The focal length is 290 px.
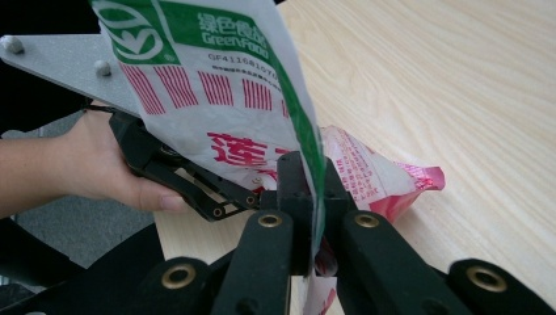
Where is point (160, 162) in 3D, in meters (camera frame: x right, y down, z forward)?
(-0.070, 0.003, 0.169)

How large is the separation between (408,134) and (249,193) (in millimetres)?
161

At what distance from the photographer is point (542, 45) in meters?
0.275

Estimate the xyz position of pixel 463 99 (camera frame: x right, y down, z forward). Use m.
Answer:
(0.173, -0.054, 0.264)

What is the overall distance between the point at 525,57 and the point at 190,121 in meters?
0.322

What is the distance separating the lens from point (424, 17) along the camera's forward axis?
32.7cm

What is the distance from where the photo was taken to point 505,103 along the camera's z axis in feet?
0.829

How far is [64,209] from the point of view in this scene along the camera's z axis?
107.0 centimetres

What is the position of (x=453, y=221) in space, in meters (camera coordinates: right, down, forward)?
(0.132, 0.048, 0.214)

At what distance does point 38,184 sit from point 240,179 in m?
0.156

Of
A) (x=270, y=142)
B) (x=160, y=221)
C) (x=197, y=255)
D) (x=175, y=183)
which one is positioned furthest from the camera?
(x=160, y=221)

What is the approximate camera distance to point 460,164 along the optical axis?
23.4 cm

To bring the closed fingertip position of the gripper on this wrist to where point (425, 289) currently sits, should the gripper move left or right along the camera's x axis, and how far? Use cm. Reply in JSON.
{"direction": "right", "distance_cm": 1.7}

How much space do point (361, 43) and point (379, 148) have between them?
0.465 ft

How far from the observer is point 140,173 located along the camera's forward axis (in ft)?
0.565

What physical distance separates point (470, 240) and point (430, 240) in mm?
26

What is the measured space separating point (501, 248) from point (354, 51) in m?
0.233

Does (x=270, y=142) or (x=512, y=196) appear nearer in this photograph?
(x=270, y=142)

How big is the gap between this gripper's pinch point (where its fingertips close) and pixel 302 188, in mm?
27

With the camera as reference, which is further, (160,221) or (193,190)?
(160,221)

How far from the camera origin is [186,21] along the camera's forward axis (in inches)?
3.73

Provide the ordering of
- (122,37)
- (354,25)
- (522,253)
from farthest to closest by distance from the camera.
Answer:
(354,25), (522,253), (122,37)

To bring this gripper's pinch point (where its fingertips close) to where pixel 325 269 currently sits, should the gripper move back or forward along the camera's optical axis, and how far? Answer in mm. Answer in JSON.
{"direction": "back", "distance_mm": 32}

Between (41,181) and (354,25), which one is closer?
(41,181)

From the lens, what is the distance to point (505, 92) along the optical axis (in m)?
0.258

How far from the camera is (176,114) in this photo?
0.132m

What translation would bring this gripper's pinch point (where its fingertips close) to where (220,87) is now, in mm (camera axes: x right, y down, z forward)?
(-32, -36, 6)
